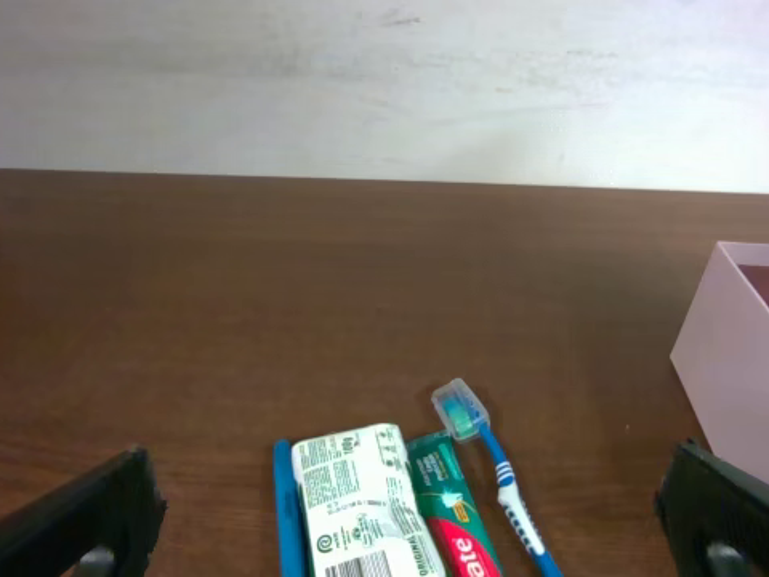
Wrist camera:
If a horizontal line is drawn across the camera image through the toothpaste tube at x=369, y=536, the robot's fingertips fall above it.
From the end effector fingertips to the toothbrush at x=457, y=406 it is 213 mm.
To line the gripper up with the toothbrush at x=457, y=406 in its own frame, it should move 25 mm to the right and 122 mm down.
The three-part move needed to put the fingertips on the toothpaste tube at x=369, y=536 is 19 mm to the left, 118 mm down and 81 mm forward.
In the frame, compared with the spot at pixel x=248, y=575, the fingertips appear higher.
